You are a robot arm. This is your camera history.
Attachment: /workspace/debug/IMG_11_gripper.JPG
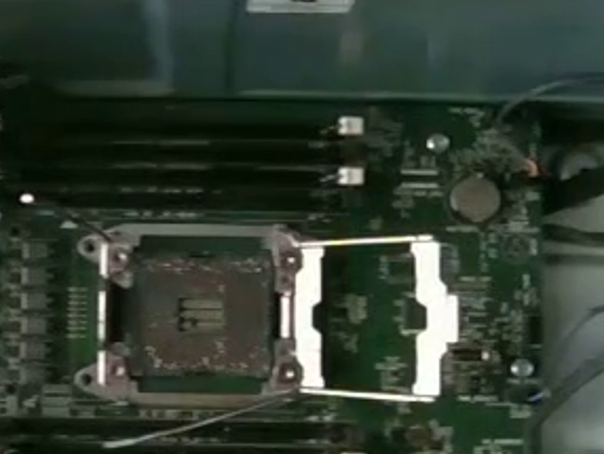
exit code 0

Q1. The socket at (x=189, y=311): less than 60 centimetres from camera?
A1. Yes.

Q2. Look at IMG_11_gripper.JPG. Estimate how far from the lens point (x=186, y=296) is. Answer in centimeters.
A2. About 34.5 centimetres.

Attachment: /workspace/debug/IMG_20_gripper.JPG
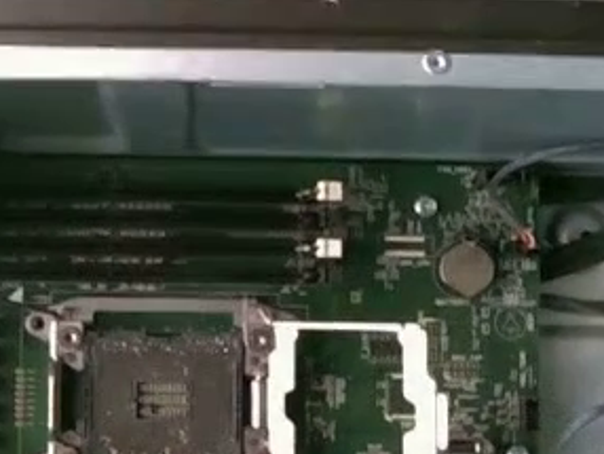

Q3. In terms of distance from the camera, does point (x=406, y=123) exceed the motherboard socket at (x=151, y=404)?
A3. No.

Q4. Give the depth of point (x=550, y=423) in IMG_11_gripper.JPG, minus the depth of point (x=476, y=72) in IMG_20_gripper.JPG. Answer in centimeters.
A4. 19.5 centimetres.

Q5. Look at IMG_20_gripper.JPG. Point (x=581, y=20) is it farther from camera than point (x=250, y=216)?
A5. No.

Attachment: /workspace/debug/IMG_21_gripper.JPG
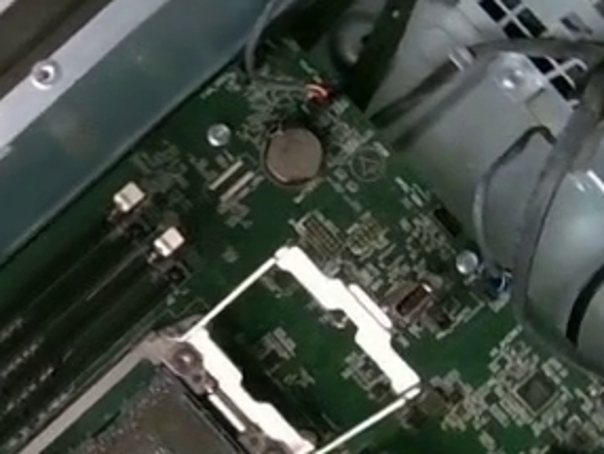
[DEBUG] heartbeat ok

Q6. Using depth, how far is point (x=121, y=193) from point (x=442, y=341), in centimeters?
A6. About 12.7 centimetres.

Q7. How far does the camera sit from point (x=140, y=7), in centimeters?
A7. About 15.3 centimetres.

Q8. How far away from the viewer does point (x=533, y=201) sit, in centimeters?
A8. About 25.7 centimetres.

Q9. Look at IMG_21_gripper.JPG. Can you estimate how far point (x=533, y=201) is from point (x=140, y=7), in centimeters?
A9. About 14.6 centimetres.

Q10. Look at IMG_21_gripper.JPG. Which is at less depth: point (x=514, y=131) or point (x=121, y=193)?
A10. Point (x=121, y=193).

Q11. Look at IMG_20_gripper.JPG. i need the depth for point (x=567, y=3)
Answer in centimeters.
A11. About 17.9 centimetres.

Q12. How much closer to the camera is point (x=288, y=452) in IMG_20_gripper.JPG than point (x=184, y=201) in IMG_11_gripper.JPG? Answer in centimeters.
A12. 4.8 centimetres.

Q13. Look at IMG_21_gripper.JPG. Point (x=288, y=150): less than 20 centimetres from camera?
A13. No.

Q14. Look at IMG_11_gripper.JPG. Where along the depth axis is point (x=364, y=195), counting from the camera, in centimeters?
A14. About 36.1 centimetres.

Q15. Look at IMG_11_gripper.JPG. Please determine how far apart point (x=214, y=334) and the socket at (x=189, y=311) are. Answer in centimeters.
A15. About 1.4 centimetres.

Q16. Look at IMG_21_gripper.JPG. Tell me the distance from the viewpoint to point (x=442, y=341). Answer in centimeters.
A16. About 31.0 centimetres.

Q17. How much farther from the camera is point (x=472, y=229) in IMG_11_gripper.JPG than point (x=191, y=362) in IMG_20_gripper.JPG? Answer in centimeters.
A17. 5.7 centimetres.

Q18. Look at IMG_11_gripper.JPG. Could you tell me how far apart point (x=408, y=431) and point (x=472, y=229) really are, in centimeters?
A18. About 8.9 centimetres.

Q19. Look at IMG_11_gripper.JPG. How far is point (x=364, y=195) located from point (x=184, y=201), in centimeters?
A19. About 7.6 centimetres.

